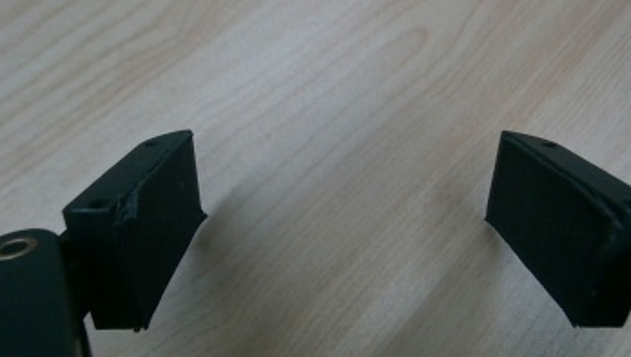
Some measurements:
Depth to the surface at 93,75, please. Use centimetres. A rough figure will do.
about 13 cm

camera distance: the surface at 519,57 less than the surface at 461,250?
no

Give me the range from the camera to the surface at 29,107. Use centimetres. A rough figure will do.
about 12 cm

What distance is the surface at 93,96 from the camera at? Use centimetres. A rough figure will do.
about 13 cm

